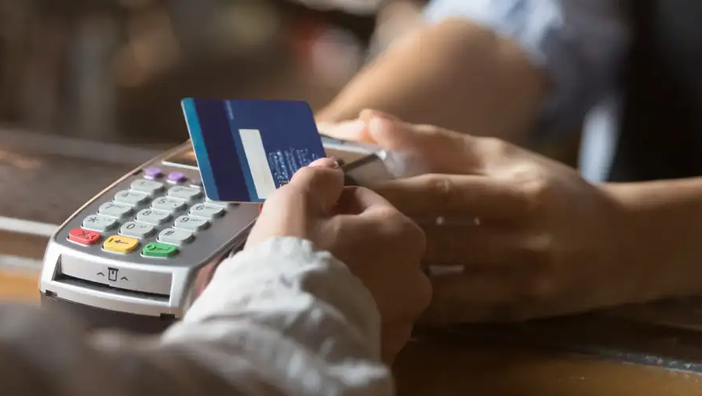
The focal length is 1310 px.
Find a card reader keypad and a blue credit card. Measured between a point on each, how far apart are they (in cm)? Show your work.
Card reader keypad: pixel (149, 218), depth ≈ 62.2 cm
Blue credit card: pixel (250, 144), depth ≈ 65.2 cm
Offset in the image plane ≈ 5.7 cm
Depth offset = 65.2 − 62.2 = 3.0 cm
Straight-line distance = √(offset in the image plane² + depth offset²) = √(5.7² + 3.0²) = 6.4 cm
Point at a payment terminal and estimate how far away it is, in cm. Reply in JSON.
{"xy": [160, 241], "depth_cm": 59.8}
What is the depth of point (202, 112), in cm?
65.5
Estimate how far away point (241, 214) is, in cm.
62.4
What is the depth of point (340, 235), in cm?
58.3
